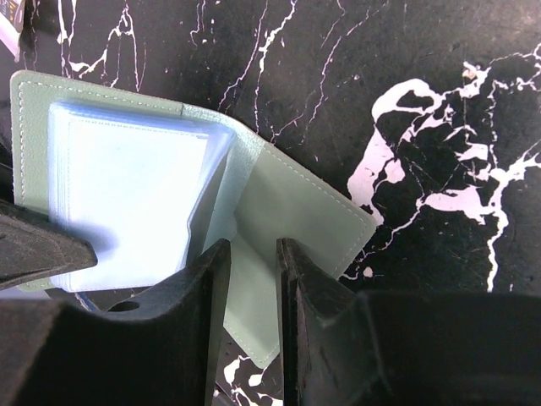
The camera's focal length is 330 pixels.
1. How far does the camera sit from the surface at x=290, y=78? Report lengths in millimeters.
131 mm
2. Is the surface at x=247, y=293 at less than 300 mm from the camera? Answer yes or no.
Yes
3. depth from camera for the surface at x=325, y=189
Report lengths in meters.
0.135 m
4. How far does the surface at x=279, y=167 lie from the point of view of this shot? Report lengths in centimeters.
14.3 cm
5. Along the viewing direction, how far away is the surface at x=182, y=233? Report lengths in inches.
6.2 in
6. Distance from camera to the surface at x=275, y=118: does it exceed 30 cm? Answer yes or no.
No
